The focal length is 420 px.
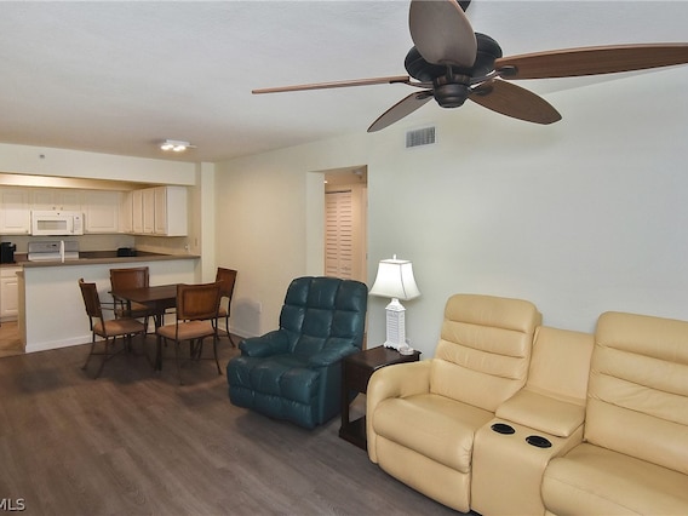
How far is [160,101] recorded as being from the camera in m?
2.99

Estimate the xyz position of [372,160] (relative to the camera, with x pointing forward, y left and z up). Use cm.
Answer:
(397, -26, 91)

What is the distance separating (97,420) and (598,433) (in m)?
3.42

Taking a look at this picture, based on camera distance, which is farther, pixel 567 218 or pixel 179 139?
pixel 179 139

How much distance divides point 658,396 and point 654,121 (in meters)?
1.52

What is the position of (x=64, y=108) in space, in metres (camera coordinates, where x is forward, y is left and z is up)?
(3.16, 2.13, 1.14)

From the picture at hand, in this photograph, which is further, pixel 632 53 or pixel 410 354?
pixel 410 354

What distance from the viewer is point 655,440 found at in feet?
6.88

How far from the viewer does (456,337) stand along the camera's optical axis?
2.99 m

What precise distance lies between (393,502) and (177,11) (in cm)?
266

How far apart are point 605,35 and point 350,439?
2792 mm

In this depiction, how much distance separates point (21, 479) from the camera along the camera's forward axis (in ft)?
8.14

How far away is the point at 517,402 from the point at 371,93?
6.97ft

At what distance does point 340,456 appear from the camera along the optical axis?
113 inches

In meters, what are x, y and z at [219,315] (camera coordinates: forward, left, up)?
(4.87, 1.44, -0.67)

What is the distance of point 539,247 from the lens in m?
2.95

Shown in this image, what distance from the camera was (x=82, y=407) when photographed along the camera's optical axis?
3.47m

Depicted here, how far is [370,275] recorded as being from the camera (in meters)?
4.06

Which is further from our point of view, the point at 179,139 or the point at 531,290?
the point at 179,139

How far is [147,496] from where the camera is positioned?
93.2 inches

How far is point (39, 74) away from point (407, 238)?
282 centimetres

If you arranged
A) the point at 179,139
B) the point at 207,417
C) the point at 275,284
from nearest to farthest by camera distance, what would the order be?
the point at 207,417
the point at 179,139
the point at 275,284

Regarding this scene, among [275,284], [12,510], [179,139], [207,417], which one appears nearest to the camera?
[12,510]
